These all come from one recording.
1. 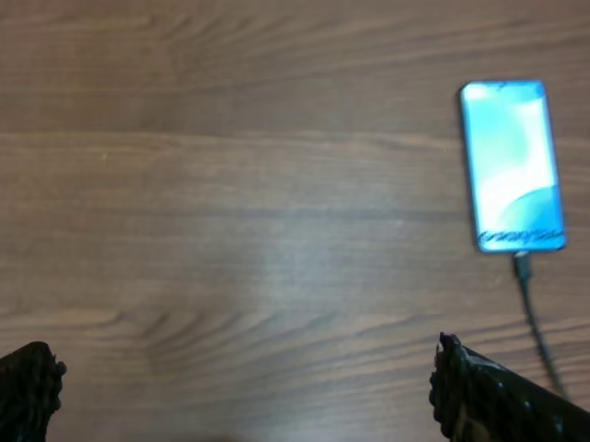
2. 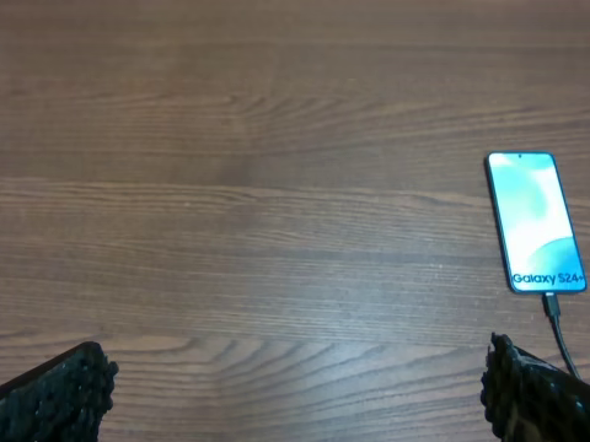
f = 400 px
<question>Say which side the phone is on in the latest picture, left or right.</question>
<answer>right</answer>
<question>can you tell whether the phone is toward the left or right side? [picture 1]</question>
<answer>right</answer>
